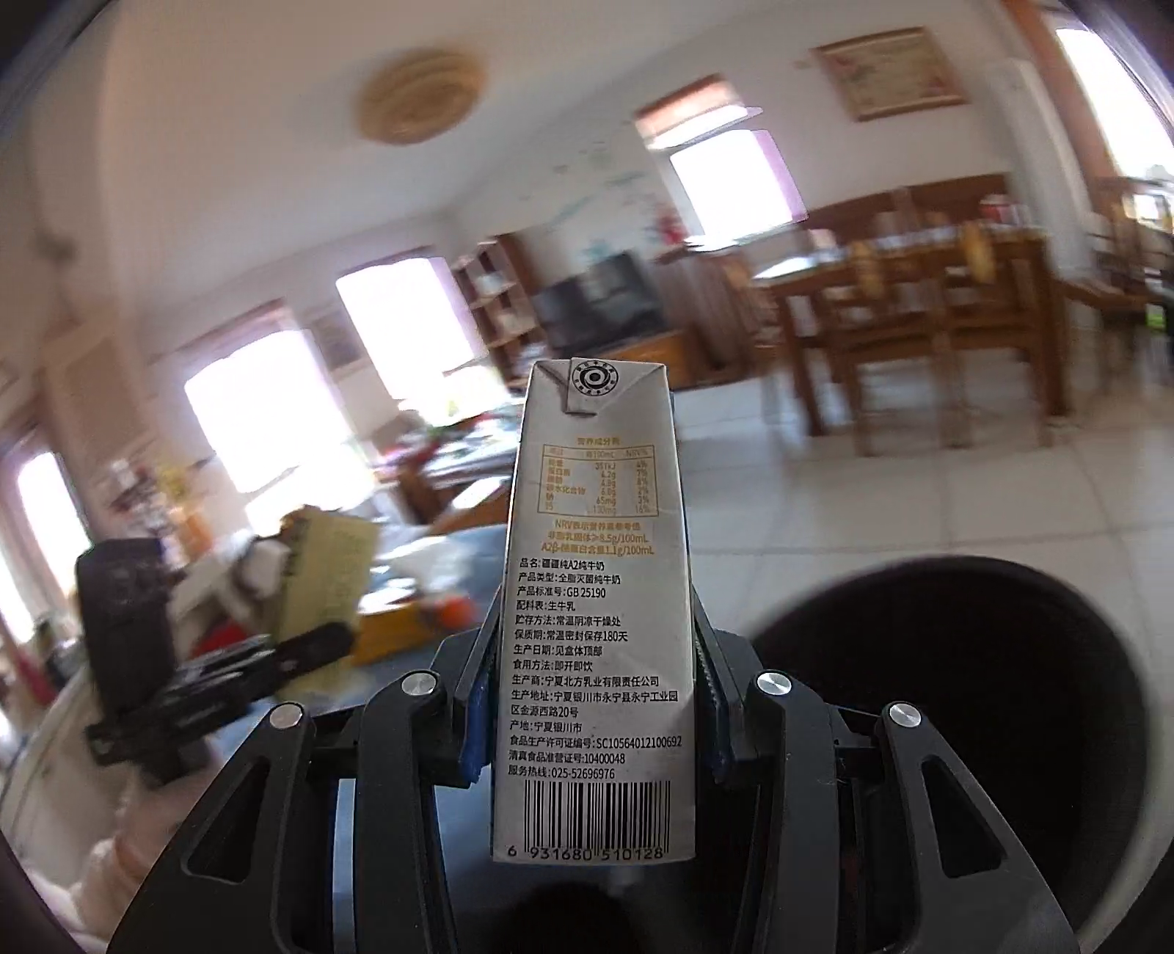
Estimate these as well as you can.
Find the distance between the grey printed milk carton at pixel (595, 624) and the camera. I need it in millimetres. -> about 97 millimetres
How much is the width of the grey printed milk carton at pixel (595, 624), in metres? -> about 0.043 metres
